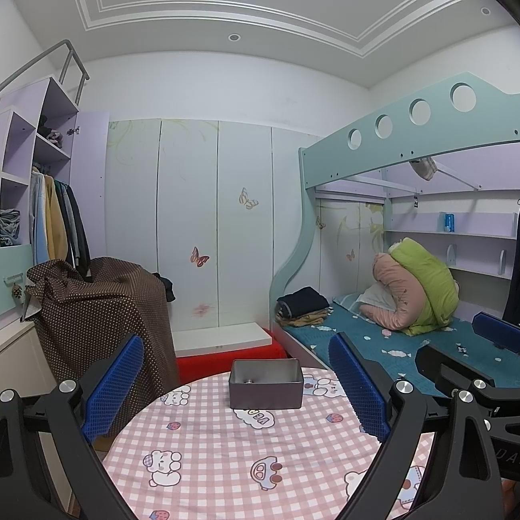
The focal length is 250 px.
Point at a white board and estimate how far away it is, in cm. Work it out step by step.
Pixel: (244, 161)
Endpoints: (217, 224), (272, 224)
Span in pixels = 272 − 217 = 55 px
Physical span ≈ 39.2 cm
Distance from the camera = focal length × physical span ÷ span in pixels = 250 × 39.2 ÷ 55 = 178.2 cm
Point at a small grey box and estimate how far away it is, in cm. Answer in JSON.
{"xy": [269, 385], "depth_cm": 42.7}
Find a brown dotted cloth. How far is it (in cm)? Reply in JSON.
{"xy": [82, 320], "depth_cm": 78.6}
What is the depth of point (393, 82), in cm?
150.2
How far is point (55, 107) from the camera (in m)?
1.003
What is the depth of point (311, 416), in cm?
40.0
